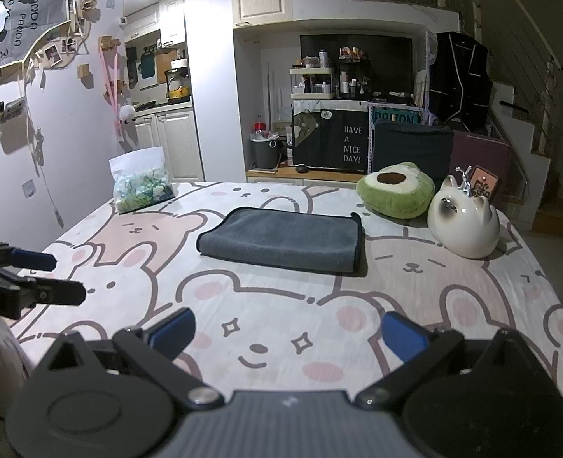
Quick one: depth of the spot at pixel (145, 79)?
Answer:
274.3 cm
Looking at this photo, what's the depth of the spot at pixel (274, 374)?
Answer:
31.4 cm
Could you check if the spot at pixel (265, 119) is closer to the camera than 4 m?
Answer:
yep
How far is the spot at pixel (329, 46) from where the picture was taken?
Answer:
208.4 cm
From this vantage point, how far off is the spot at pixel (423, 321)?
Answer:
35.8 cm
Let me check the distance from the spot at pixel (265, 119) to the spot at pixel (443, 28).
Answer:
176.5 cm
